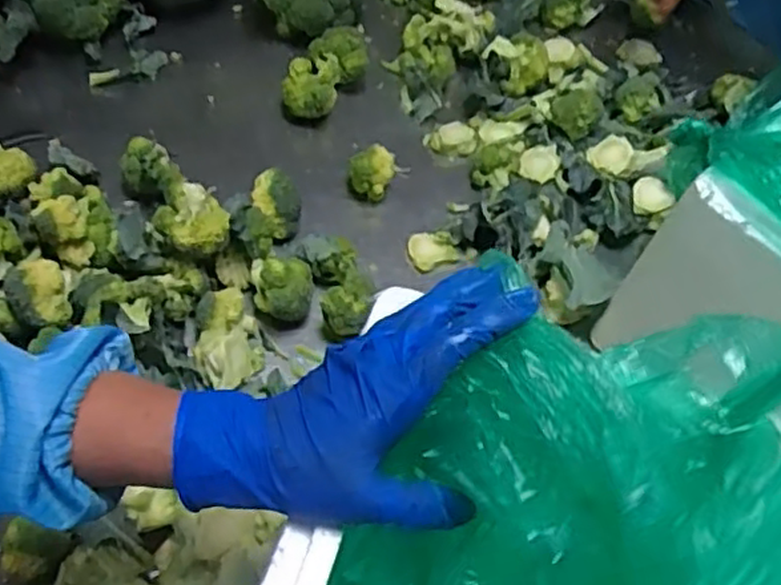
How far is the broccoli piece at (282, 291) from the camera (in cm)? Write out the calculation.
Edge pixels: (282, 256), (282, 327)
Physical size ≈ 6.7 cm
Size in the image = 327 − 256 = 71 px
Focal length ≈ 750 px
Distance from the camera = focal length × physical size / size in the image = 750 × 6.7 / 71 = 70.8 cm
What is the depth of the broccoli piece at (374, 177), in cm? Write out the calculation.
Edge pixels: (375, 143), (375, 203)
Physical size ≈ 6.6 cm
Size in the image = 203 − 143 = 60 px
Distance from the camera = focal length × physical size / size in the image = 750 × 6.6 / 60 = 82.5 cm
